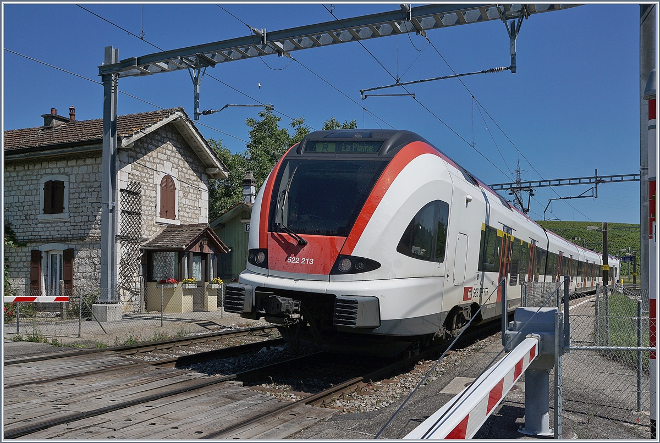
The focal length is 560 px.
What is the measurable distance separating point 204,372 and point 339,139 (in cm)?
396

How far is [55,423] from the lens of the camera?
5410 mm

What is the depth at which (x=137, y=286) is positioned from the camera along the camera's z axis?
19500mm

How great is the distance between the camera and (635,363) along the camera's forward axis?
26.4 ft

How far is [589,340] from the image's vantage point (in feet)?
38.3

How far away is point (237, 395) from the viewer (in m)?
6.82

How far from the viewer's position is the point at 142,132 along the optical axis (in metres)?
18.9

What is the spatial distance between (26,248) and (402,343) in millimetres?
16831

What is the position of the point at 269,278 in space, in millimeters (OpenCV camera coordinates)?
(-825, 787, 7652)

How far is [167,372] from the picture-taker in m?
8.00

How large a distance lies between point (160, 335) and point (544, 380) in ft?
31.7

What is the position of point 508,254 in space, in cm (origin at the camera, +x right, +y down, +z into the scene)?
(415, 77, 1300)

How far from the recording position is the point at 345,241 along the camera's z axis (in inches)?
290

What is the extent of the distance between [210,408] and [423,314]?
10.6 ft

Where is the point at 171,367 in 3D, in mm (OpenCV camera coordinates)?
(-2474, 2277, 8711)

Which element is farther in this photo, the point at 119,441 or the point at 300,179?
the point at 300,179

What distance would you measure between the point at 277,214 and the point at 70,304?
13124mm

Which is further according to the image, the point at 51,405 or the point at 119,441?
the point at 51,405

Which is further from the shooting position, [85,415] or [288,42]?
[288,42]

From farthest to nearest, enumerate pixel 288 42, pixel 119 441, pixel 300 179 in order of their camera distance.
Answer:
1. pixel 288 42
2. pixel 300 179
3. pixel 119 441

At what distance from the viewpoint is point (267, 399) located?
6.63m

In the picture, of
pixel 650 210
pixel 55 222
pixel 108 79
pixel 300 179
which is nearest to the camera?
pixel 650 210

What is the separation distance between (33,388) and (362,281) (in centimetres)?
437
